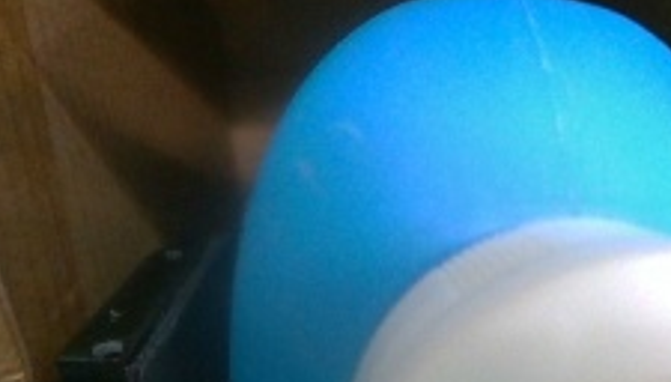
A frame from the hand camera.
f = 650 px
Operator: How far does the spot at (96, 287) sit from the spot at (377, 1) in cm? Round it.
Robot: 15 centimeters
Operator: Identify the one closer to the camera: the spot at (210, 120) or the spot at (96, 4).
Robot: The spot at (96, 4)
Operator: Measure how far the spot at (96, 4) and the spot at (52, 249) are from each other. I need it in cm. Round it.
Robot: 5 centimeters
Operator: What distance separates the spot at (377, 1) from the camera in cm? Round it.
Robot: 21 centimeters
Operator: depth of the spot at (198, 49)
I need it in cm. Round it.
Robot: 19 centimeters
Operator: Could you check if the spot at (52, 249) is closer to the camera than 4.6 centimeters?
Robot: No
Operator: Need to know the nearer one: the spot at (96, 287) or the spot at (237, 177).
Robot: The spot at (96, 287)
